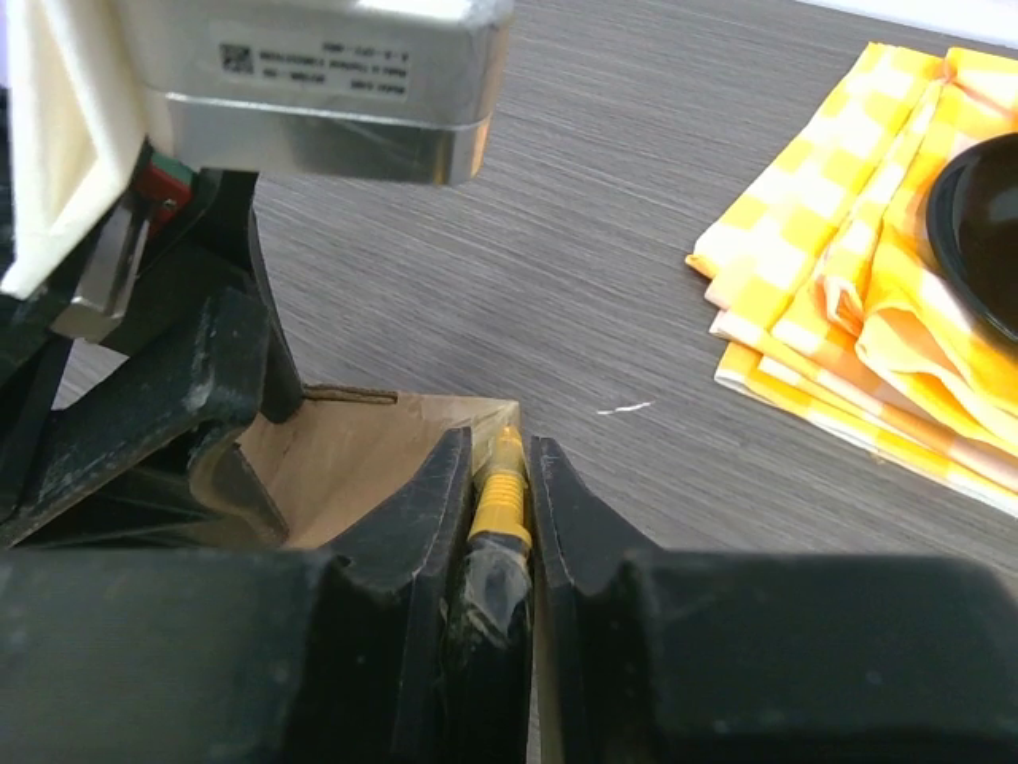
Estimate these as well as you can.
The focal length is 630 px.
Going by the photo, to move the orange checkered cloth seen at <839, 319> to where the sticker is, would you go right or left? Left
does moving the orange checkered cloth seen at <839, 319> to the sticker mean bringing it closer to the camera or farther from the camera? Closer
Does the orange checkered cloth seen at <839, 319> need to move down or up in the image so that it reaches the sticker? Up
